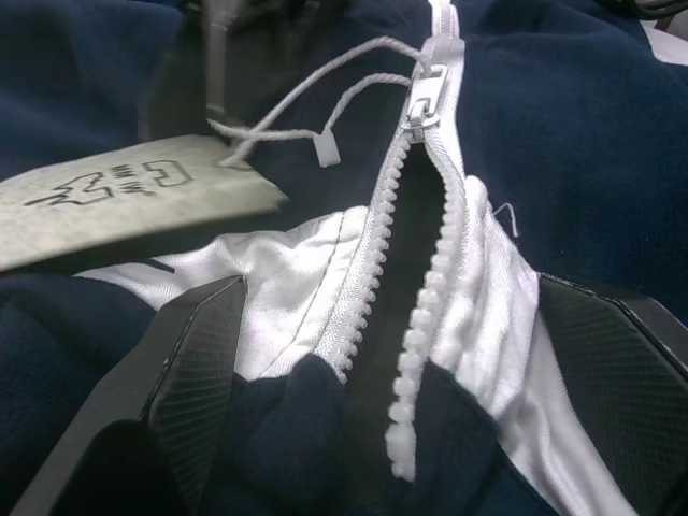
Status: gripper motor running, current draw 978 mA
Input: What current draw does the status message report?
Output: 978 mA
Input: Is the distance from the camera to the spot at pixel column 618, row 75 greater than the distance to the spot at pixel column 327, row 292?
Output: Yes.
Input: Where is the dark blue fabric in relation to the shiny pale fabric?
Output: Next to it, on both sides
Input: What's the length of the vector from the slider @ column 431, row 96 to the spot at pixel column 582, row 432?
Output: 0.089 meters.
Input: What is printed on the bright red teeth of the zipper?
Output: The zipper teeth are white, not red, and no printing can be seen on them.
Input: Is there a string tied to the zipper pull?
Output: Yes, there is.
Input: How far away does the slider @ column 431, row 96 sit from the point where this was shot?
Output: 0.117 meters.
